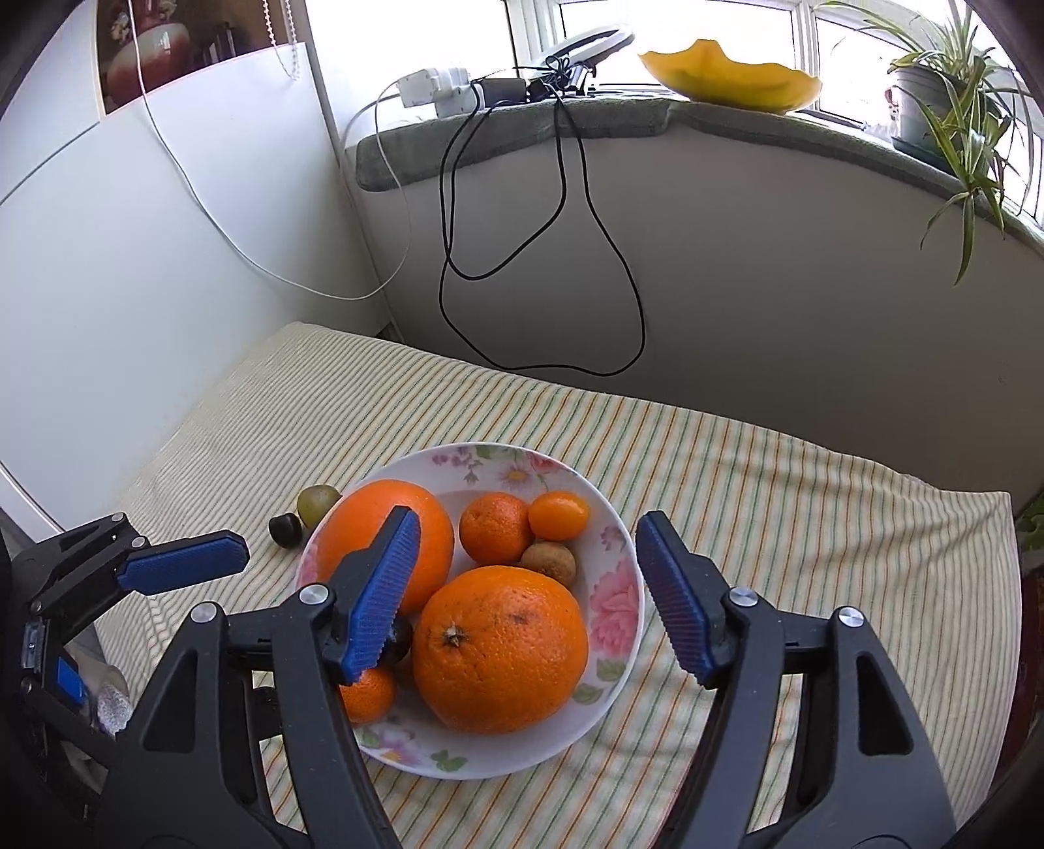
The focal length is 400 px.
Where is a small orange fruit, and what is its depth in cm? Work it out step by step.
Position in the image: (494, 523)
Endpoints: (458, 530), (528, 526)
Size in the image = √((528 - 458)² + (530 - 526)²) = 70 px
Physical size ≈ 3.4 cm
Distance from the camera = focal length × physical size / size in the image = 400 × 3.4 / 70 = 19.4 cm
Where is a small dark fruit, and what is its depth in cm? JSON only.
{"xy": [400, 635], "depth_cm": 13.3}
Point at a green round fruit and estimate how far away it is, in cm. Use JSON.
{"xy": [317, 499], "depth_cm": 22.5}
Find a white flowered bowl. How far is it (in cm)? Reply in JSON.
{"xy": [411, 741], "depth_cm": 12.4}
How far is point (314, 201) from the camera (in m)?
0.456
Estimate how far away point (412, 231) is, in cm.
48.9
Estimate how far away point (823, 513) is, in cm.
18.5
